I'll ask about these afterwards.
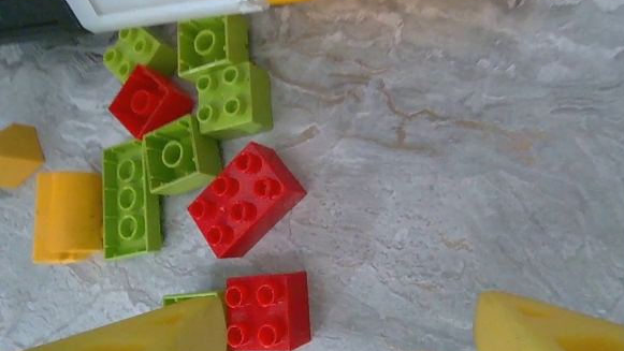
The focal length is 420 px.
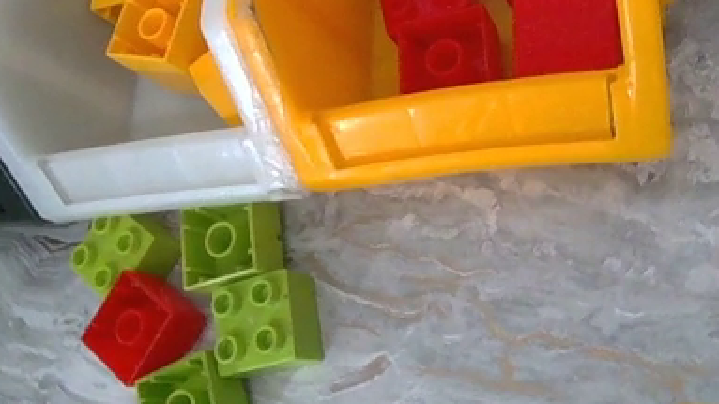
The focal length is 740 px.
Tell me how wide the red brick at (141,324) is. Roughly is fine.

37 millimeters

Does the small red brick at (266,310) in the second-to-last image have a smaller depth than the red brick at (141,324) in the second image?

yes

